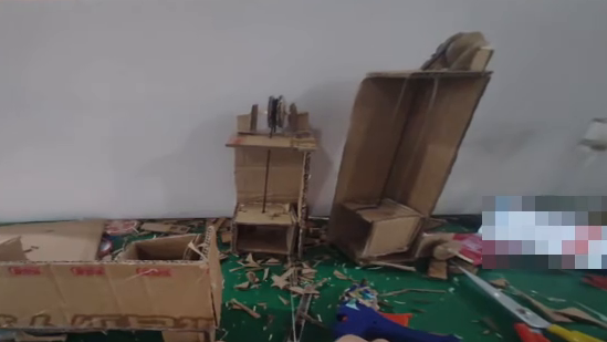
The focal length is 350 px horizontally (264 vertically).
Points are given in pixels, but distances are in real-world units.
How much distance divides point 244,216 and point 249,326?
7.62 inches

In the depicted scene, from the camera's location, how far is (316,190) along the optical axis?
0.628 metres

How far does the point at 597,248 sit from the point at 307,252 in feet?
1.274

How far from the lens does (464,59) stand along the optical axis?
0.420 m

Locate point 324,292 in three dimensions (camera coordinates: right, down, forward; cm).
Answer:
(2.9, 19.5, 41.7)

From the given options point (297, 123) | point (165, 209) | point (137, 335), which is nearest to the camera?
point (137, 335)

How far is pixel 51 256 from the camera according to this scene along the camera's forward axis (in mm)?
401

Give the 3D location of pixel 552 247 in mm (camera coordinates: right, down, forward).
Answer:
(347, 150, 582)

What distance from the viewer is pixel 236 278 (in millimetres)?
425

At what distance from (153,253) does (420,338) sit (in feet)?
0.897

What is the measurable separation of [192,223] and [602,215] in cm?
58.1

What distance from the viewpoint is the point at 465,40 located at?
1.377 feet

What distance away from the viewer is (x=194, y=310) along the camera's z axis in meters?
0.254

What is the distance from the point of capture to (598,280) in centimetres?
53.4

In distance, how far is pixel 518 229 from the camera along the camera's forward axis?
0.596 m

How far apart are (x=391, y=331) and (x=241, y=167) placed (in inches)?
12.54

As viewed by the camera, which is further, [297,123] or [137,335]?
[297,123]

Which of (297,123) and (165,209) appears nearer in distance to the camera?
(297,123)

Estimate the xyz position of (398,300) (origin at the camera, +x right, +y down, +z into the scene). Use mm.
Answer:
(115, 203, 423)

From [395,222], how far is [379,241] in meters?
0.037

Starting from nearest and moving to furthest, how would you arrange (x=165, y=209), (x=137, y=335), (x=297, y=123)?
(x=137, y=335) → (x=297, y=123) → (x=165, y=209)

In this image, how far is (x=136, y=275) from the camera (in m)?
0.240
